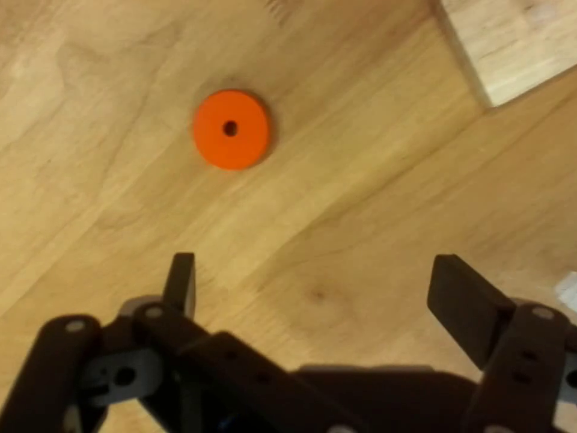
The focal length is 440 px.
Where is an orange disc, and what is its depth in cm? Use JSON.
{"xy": [231, 124], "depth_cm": 21.0}
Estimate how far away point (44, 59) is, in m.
0.220
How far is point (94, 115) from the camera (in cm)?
22.3
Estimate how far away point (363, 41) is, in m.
0.199
